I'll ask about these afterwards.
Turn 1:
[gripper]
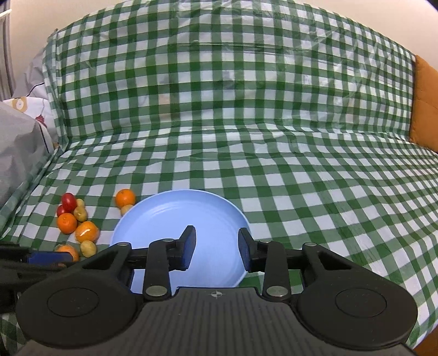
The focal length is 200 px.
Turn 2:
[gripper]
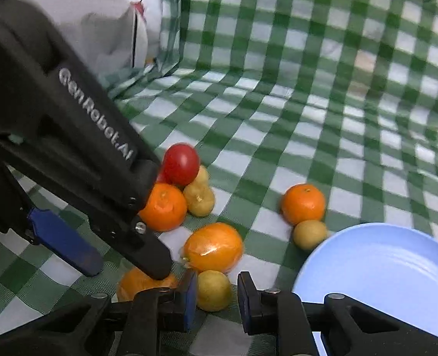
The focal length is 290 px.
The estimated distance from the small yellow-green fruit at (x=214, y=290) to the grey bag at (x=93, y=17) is 38 centimeters.
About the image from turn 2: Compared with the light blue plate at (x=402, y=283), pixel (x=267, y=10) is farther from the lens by 25 centimeters.
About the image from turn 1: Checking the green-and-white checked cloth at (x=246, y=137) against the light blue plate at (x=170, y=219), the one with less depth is the light blue plate.
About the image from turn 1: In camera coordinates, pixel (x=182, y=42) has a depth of 46 centimeters.
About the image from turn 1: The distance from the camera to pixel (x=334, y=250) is 27 centimeters.
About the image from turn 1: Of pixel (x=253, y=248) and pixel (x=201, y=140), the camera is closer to pixel (x=253, y=248).
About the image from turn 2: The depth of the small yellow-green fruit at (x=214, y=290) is 16 centimeters.
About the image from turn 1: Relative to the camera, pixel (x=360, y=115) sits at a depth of 58 centimeters.
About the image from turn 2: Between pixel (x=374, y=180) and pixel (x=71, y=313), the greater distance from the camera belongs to pixel (x=374, y=180).
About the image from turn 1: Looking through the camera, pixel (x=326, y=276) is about 6 centimeters away.
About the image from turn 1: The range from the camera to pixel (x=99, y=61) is 45 centimeters.
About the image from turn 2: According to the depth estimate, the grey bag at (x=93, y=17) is 33 centimeters from the camera.
